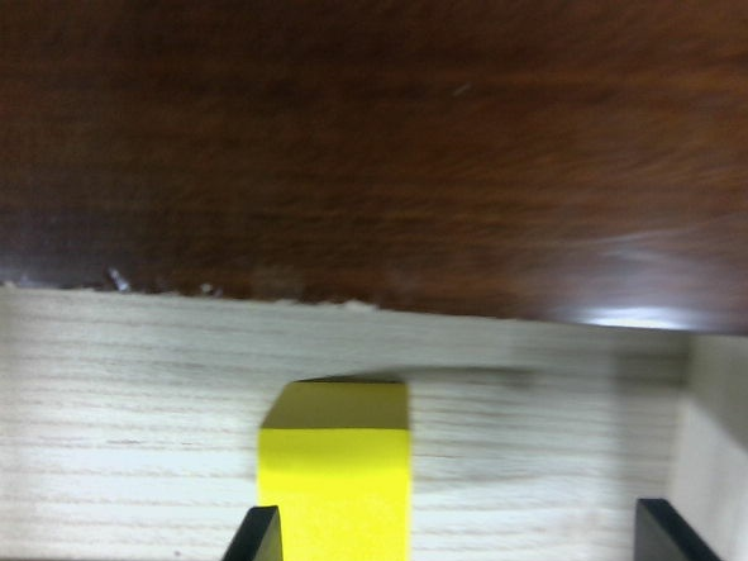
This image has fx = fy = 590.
What is the remaining forward travel for the fingers to reach the block?
Answer:
2.8 centimetres in the pointing direction.
How much do the fingers need to go left or right to get in line with the block?
Answer:
3.6 centimetres left or so.
